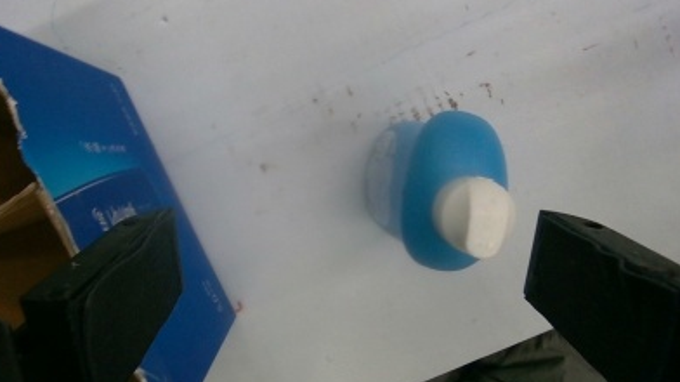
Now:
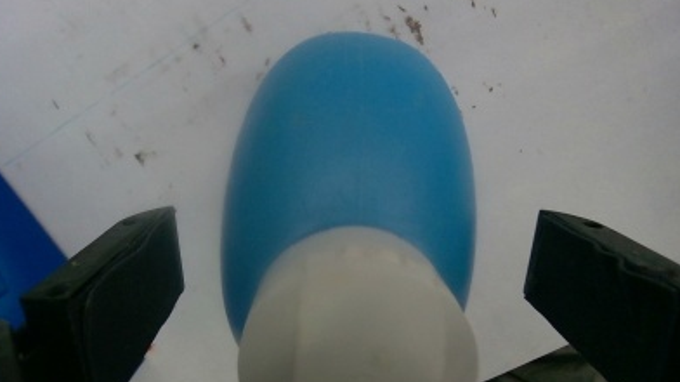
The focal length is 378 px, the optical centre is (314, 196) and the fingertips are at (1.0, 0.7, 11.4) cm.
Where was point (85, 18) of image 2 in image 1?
[247, 75]
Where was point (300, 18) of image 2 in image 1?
[384, 91]
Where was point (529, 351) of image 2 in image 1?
[517, 334]
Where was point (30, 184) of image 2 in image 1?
[182, 178]
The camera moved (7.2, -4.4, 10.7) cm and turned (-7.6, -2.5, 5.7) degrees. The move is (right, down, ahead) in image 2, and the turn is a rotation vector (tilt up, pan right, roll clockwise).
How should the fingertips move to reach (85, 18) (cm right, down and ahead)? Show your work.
In image 1: (247, 75)
Lens distortion: small
Corrected for the turn = (247, 75) rotated by (7.6, 2.5, -5.7) degrees = (246, 25)
Disparity in x = 246 - 85 = 161 px
Pixels from centre = 246 - 314 = -68 px
Depth = (focal length * move right - pixels from centre * move ahead) / disparity = (378 * 7.2 - (-68) * 10.7) / 161 = (2721.6 - (-727.6)) / 161 = 3449.2 / 161 = 21.4 cm
Right of the camera ~ -13.1 cm
Down from the camera ~ -10.2 cm
Offset = (right, down, depth) - fingertips = (-13.1, -10.2, 21.4) - (1.0, 0.7, 11.4) = (-14.1, -10.9, 10.0) cm
Is that point where the fingertips would close? no
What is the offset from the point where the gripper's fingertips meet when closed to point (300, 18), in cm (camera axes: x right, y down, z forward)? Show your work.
In image 1: (384, 91)
Lens distortion: small
Corrected for the turn = (384, 91) rotated by (7.6, 2.5, -5.7) degrees = (391, 26)
Disparity in x = 391 - 300 = 91 px
Pixels from centre = 391 - 314 = 77 px
Depth = (focal length * move right - pixels from centre * move ahead) / disparity = (378 * 7.2 - 77 * 10.7) / 91 = (2721.6 - 823.9) / 91 = 1897.7 / 91 = 20.9 cm
Right of the camera = (x - centre x) * depth / focal length = (300 - 314) * 20.9 / 378 = -0.8 cm
Down from the camera = (y - centre y) * depth / focal length = (18 - 196) * 20.9 / 378 = -9.8 cm
Offset = (right, down, depth) - fingertips = (-0.8, -9.8, 20.9) - (1.0, 0.7, 11.4) = (-1.8, -10.5, 9.5) cm
Is that point where the fingertips would close? no
